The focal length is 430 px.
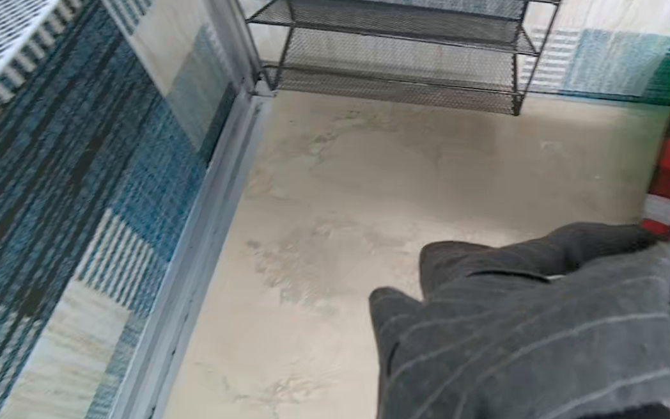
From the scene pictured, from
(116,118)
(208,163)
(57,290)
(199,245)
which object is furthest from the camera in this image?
(208,163)

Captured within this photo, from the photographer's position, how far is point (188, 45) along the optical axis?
23.38 inches

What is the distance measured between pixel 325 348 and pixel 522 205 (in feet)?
0.969

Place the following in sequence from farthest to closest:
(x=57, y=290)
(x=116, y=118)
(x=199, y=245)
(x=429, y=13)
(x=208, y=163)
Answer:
(x=208, y=163), (x=199, y=245), (x=429, y=13), (x=116, y=118), (x=57, y=290)

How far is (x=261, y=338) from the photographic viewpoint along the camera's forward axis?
0.518 m

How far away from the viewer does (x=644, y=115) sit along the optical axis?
56.5cm

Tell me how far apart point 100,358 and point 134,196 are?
163 mm

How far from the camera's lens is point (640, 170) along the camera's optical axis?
0.529 metres

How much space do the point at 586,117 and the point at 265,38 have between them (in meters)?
0.503

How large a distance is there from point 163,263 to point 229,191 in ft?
0.377

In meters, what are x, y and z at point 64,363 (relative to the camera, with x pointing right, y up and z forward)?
(-0.247, -0.133, 0.483)

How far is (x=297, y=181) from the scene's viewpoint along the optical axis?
0.599 m

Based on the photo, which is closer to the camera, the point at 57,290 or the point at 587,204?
the point at 57,290

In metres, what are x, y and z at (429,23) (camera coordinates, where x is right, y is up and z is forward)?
(0.132, 0.242, 0.561)

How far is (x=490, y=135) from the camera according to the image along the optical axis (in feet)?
1.935

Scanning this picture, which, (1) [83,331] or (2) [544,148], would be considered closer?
(1) [83,331]

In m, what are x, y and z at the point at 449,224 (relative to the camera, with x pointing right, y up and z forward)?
(0.148, -0.017, 0.539)

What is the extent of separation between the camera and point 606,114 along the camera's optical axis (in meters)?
0.577

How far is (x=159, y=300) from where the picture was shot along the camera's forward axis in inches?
23.55

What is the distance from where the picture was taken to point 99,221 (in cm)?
49.6

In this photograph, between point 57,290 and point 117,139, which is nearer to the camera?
point 57,290

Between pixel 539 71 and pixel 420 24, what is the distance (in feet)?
0.671

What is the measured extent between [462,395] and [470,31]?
22.32 inches
